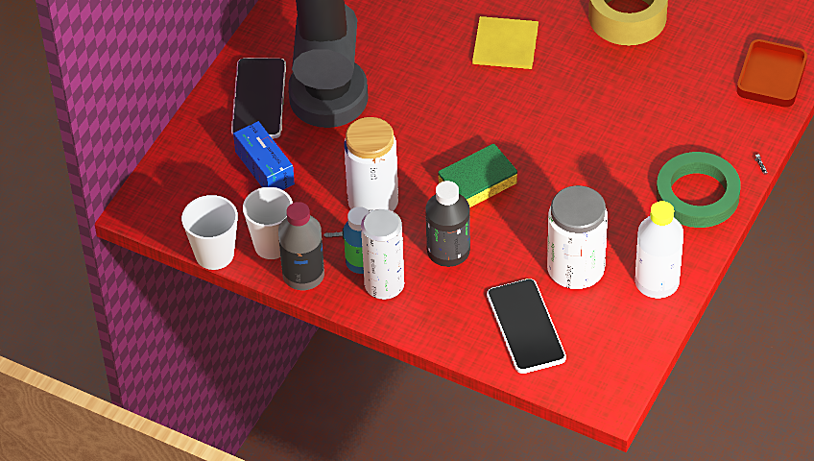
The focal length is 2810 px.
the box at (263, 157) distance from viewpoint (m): 3.8
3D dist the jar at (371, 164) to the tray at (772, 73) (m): 0.6
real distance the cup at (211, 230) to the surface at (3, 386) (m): 0.4
